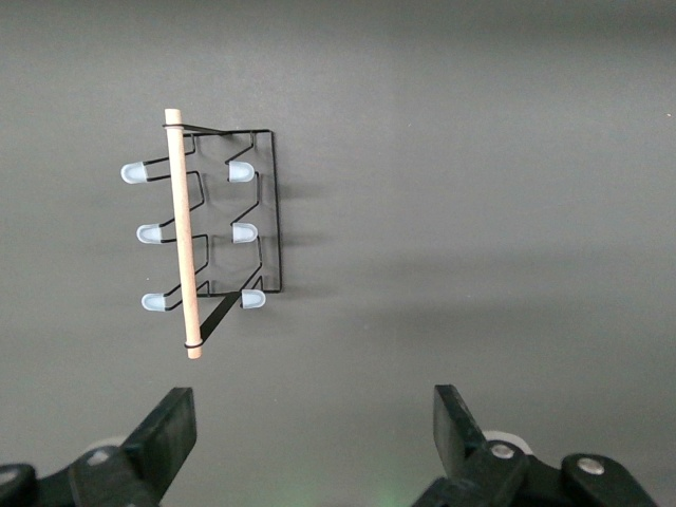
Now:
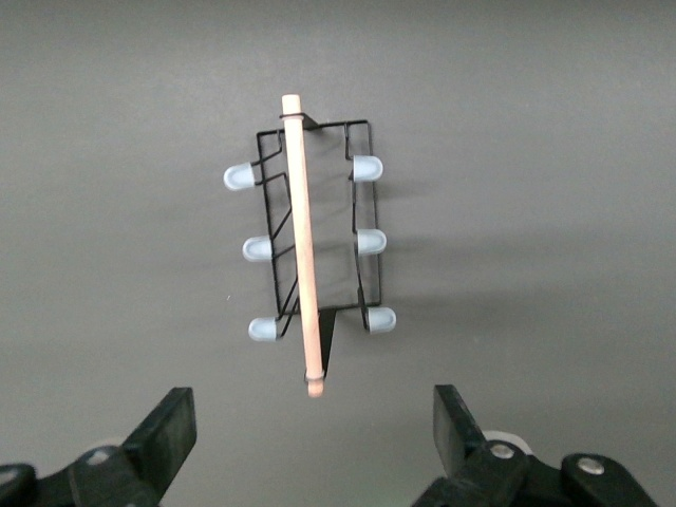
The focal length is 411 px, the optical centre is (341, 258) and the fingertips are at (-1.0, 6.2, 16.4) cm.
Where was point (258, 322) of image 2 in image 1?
[149, 296]
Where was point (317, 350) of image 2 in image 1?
[195, 321]
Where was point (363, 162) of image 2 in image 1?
[238, 167]
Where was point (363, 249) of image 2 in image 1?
[238, 240]
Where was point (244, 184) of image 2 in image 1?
[138, 179]
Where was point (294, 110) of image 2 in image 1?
[174, 121]
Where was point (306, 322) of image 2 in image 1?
[184, 297]
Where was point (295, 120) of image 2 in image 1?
[175, 130]
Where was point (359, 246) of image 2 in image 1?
[234, 236]
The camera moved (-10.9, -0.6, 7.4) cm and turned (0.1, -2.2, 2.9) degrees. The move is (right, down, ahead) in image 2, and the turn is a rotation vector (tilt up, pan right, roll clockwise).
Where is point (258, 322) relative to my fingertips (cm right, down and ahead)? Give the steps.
In image 1: (149, 296)
Lens distortion: small
Without the rotation = (149, 296) rotated by (-0.1, 2.2, -2.9) degrees = (170, 305)
Parallax in x = 170 - 258 = -88 px
Pixels from centre = 170 - 341 = -171 px
Depth = (focal length * move right - pixels from centre * move ahead) / parallax = (411 * (-10.9) - (-171) * 7.4) / (-88) = (-4479.9 - (-1265.4)) / (-88) = -3214.5 / (-88) = 36.5 cm
Right of the camera = (x - centre x) * depth / focal length = (258 - 341) * 36.5 / 411 = -7.4 cm
Down from the camera = (y - centre y) * depth / focal length = (322 - 258) * 36.5 / 411 = 5.7 cm
From the fingertips = (right, down, depth) - fingertips = (-7.4, 5.7, 36.5) - (-1.0, 6.2, 16.4) = (-6.4, -0.5, 20.1) cm
If I closed now, would that point be between the fingertips? no
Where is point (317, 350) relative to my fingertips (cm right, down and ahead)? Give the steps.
In image 1: (195, 321)
Lens distortion: small
Without the rotation = (195, 321) rotated by (-0.1, 2.2, -2.9) degrees = (216, 328)
Parallax in x = 216 - 317 = -101 px
Pixels from centre = 216 - 341 = -125 px
Depth = (focal length * move right - pixels from centre * move ahead) / parallax = (411 * (-10.9) - (-125) * 7.4) / (-101) = (-4479.9 - (-925)) / (-101) = -3554.9 / (-101) = 35.2 cm
Right of the camera = (x - centre x) * depth / focal length = (317 - 341) * 35.2 / 411 = -2.1 cm
Down from the camera = (y - centre y) * depth / focal length = (350 - 258) * 35.2 / 411 = 7.9 cm
From the fingertips = (right, down, depth) - fingertips = (-2.1, 7.9, 35.2) - (-1.0, 6.2, 16.4) = (-1.1, 1.7, 18.8) cm
If I closed now, would that point be between the fingertips? no
